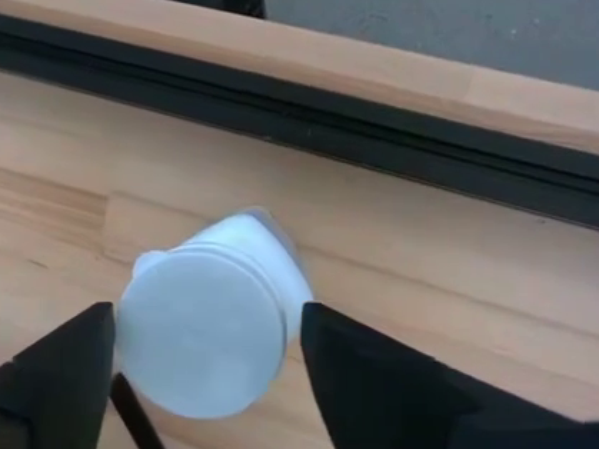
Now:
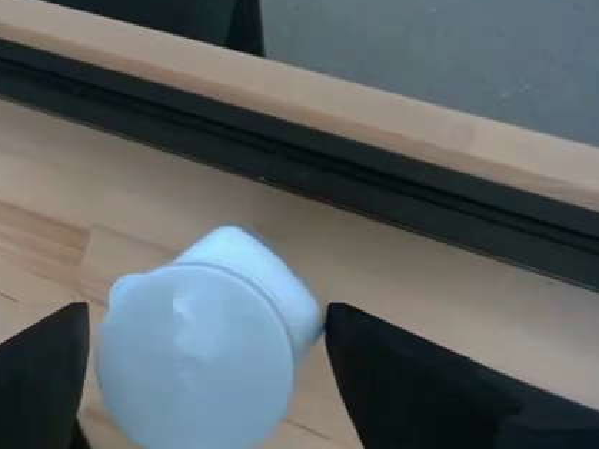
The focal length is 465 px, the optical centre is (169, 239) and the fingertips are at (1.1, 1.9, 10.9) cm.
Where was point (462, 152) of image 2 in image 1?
[458, 101]
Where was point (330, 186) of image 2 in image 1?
[335, 142]
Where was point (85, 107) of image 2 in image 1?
[97, 80]
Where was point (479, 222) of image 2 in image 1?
[477, 168]
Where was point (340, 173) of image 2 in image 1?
[344, 129]
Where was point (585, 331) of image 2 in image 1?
[580, 265]
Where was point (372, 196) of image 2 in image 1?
[375, 150]
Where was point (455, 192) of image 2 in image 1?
[453, 141]
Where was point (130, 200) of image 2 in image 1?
[146, 166]
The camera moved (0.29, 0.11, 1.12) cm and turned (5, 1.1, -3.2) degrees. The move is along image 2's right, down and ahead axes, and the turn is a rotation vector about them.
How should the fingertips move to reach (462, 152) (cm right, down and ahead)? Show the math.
Match in image 1: (458, 101)
Lens distortion: small, but the point shifts too little to triangulate reliably
Estimated depth ~ 14.1 cm
Right of the camera = (x - centre x) * depth / focal length = (462 - 169) * 14.1 / 465 = 8.9 cm
Down from the camera = (y - centre y) * depth / focal length = (152 - 239) * 14.1 / 465 = -2.6 cm
From the fingertips = (right, down, depth) - fingertips = (8.9, -2.6, 14.1) - (1.1, 1.9, 10.9) = (7.8, -4.5, 3.2) cm
If I closed now, would that point be between the fingertips? no
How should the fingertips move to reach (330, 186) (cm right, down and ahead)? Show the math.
Match in image 1: (335, 142)
Lens distortion: small
Without the rotation = (335, 142) rotated by (-5, -1.1, 3.2) degrees = (327, 193)
Shift in y = 193 - 186 = 7 px, too small to triangulate
Estimated depth ~ 14.8 cm
Right of the camera = (x - centre x) * depth / focal length = (330 - 169) * 14.8 / 465 = 5.1 cm
Down from the camera = (y - centre y) * depth / focal length = (186 - 239) * 14.8 / 465 = -1.7 cm
From the fingertips = (right, down, depth) - fingertips = (5.1, -1.7, 14.8) - (1.1, 1.9, 10.9) = (4.0, -3.6, 3.9) cm
If I closed now, would that point be between the fingertips? no
